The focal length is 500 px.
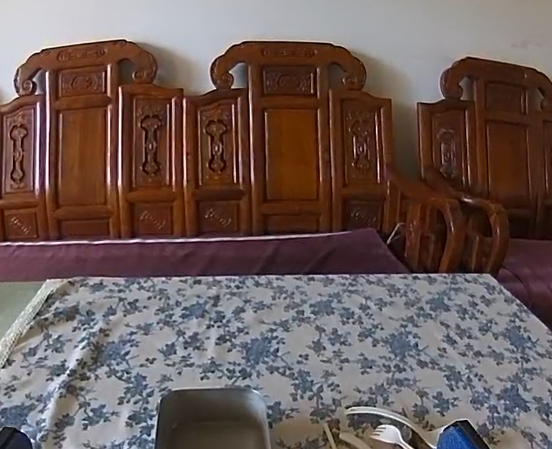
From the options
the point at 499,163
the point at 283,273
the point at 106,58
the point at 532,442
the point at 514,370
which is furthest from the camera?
the point at 499,163

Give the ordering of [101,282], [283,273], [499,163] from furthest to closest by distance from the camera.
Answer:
[499,163], [283,273], [101,282]

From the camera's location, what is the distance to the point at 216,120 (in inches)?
64.67

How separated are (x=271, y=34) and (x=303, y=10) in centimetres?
14.4

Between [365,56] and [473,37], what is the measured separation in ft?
1.429

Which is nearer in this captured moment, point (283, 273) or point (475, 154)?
point (283, 273)

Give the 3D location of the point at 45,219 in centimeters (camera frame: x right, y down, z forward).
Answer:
(-80.1, -3.3, 160.9)

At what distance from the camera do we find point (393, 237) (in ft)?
5.125

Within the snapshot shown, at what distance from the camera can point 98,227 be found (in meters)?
1.625

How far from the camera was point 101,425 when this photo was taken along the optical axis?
560 millimetres

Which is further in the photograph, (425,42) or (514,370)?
(425,42)

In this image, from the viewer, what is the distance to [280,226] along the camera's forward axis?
167.0 cm

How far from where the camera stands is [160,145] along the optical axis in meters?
1.631

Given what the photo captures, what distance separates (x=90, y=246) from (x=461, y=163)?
1318mm

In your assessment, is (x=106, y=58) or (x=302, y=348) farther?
(x=106, y=58)

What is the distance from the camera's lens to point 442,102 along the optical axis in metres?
1.686

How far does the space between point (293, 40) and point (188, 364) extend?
1.287m

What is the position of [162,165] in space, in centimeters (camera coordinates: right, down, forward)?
(-37.8, -20.3, 163.4)

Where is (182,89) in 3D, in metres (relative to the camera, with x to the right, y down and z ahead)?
(-0.314, -0.470, 1.651)

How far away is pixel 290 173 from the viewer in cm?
166.5

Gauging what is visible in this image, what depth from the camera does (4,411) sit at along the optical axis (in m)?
0.564

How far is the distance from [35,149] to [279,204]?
877 millimetres

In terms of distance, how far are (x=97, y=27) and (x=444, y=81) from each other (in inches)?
48.87
